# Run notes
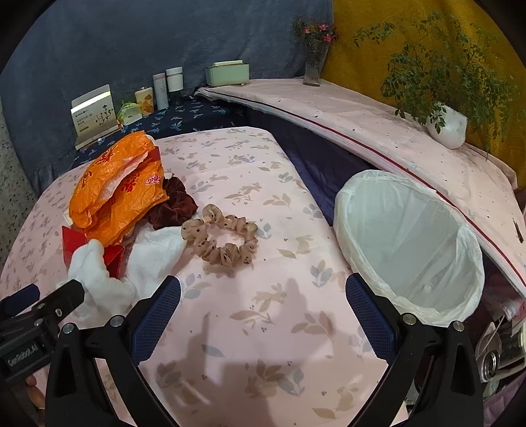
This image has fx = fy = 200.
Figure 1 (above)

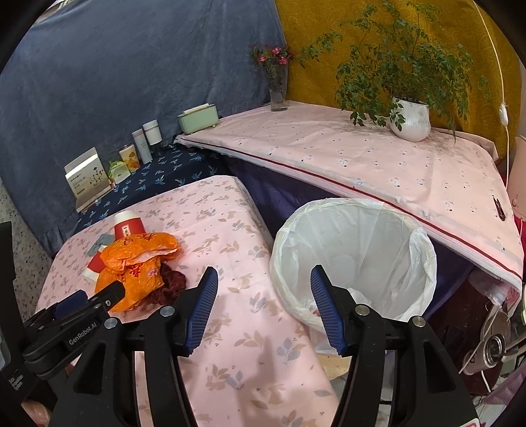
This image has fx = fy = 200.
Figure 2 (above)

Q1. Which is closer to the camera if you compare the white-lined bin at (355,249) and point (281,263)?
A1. Point (281,263).

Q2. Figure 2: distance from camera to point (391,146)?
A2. Roughly 48.2 centimetres.

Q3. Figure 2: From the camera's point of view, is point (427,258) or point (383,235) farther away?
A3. Point (383,235).

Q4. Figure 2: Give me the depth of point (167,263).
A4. Roughly 31.9 centimetres.

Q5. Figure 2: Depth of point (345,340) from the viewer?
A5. Roughly 6.5 centimetres.

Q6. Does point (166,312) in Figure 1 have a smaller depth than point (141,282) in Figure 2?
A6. Yes.

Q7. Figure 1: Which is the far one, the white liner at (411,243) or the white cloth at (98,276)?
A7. The white liner.

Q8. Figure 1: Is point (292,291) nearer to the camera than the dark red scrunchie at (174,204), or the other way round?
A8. Point (292,291).

